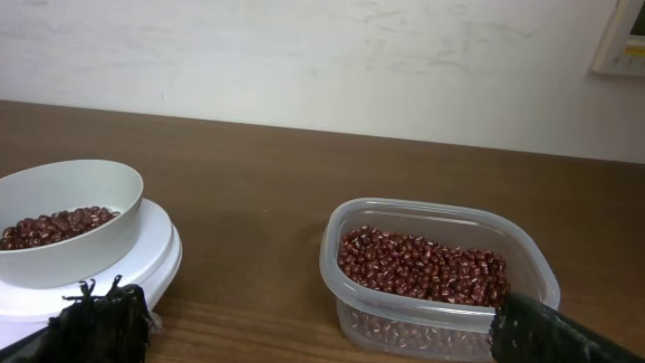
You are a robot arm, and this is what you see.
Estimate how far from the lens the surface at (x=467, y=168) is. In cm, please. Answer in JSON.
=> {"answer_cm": 54.5}
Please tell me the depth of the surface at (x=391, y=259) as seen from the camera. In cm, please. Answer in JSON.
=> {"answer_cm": 29.1}
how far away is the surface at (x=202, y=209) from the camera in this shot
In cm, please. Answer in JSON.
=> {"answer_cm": 41.5}
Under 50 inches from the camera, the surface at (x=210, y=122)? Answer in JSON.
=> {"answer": true}
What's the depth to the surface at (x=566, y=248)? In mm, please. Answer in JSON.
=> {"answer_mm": 392}
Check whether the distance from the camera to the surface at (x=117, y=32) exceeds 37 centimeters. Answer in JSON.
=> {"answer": true}
